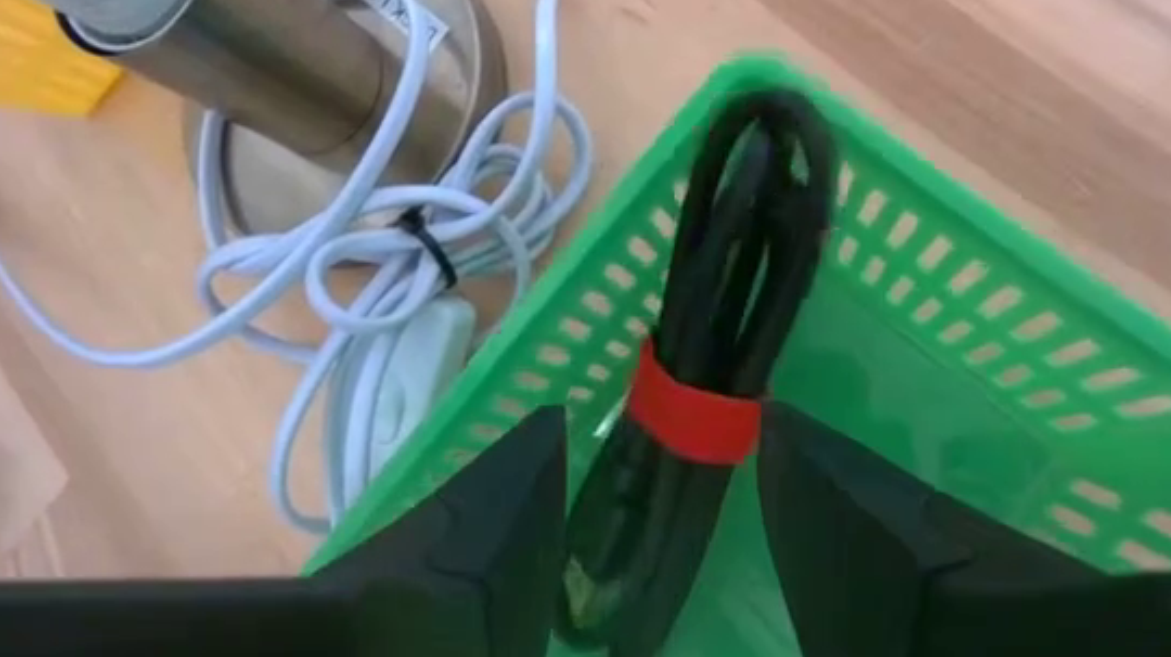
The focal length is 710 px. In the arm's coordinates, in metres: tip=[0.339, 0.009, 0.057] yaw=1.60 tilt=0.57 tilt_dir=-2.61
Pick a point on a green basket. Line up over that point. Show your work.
Green basket: pixel (974, 358)
Spot straight below the gripper: (675, 429)
Error right in the picture ≈ 0.054 m
Error up in the picture ≈ 0.013 m
Picture right, in the arm's axes = (cos(yaw), sin(yaw)) = (cos(1.60), sin(1.60)) = (-0.029, 1.000)
Picture up, in the arm's axes = (-sin(yaw), cos(yaw)) = (-1.000, -0.029)
Move = error right * picture right + error up * picture up = 0.054 * (-0.029, 1.000) + 0.013 * (-1.000, -0.029) = (-0.015, 0.054) m
New position = tip + move = (0.339, 0.009) + (-0.015, 0.054) = (0.324, 0.063) m
Distance to move = sqrt((-0.015)^2 + 0.054^2) = 0.056 m
Already lined up (within 0.02 m)? 0.056 >= 0.02, so no
